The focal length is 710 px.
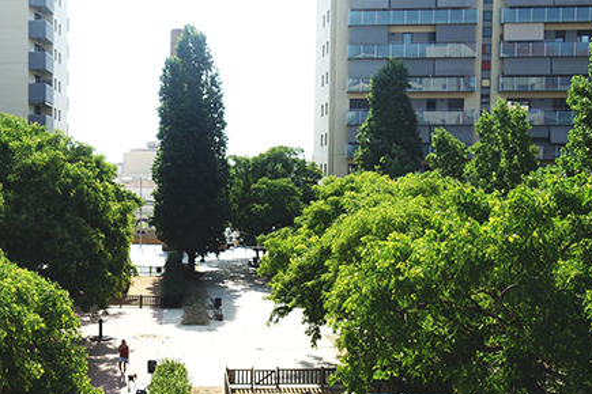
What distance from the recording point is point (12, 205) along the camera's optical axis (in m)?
28.8

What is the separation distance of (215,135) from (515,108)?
25.1 metres

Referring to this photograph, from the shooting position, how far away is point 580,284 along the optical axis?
43.1 ft

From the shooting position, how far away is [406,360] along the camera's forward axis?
15183mm

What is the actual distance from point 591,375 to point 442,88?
52.8 meters

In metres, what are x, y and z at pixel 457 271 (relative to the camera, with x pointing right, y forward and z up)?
(2.88, 13.39, -1.35)

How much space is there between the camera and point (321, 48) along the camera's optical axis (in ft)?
234

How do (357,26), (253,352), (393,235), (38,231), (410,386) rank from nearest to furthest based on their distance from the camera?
(393,235), (410,386), (38,231), (253,352), (357,26)

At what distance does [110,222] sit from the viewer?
105 feet

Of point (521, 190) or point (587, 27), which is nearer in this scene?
point (521, 190)

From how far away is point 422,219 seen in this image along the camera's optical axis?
2105 centimetres

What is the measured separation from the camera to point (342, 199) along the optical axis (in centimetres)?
3351

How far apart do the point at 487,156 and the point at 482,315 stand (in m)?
25.2

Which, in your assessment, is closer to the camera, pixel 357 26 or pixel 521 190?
pixel 521 190

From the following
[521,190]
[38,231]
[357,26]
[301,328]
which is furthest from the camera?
[357,26]

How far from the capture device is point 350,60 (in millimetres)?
63456

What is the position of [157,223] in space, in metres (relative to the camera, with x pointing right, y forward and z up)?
(-11.00, 55.06, -2.11)

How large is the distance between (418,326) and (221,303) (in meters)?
32.3

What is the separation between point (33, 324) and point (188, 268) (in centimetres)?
4682

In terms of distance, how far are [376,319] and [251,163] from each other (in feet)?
165

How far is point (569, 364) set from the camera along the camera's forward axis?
41.1ft

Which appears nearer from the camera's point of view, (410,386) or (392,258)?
(392,258)

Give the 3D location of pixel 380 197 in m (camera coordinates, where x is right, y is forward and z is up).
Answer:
(3.21, 28.49, -0.04)
